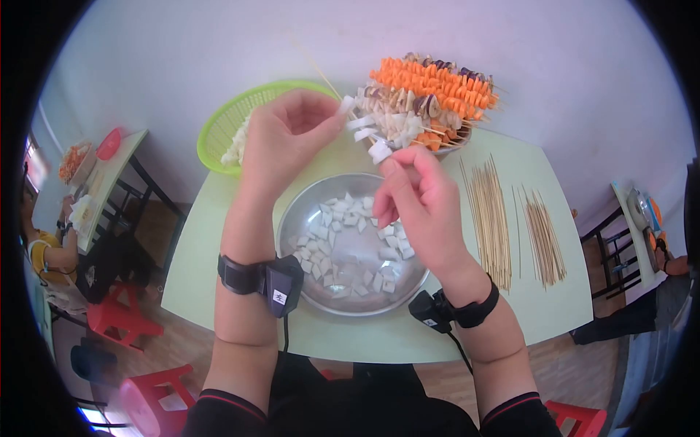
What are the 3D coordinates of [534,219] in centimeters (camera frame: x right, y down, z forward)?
(41.5, 1.2, 42.4)

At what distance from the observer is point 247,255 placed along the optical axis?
0.19m

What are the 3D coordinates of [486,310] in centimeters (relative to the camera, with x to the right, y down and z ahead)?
(14.2, 11.0, 20.9)

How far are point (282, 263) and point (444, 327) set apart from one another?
21.9 centimetres

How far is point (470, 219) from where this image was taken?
421mm

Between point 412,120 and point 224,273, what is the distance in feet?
1.03

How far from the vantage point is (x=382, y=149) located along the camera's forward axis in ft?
0.66

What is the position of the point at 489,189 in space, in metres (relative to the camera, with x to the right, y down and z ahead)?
(0.294, -0.057, 0.456)

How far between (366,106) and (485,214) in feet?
1.07

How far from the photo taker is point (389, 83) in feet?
1.15

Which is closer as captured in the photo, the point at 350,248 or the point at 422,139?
the point at 422,139

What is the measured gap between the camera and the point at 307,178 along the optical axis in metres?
0.43

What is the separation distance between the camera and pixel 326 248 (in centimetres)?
36.7

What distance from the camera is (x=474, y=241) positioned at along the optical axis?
398 mm

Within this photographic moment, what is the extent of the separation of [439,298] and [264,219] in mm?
217

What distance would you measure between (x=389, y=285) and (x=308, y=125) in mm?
256

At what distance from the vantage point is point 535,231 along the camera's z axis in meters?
0.41

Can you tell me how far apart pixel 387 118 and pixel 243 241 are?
0.30m

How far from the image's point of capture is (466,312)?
21.7 cm
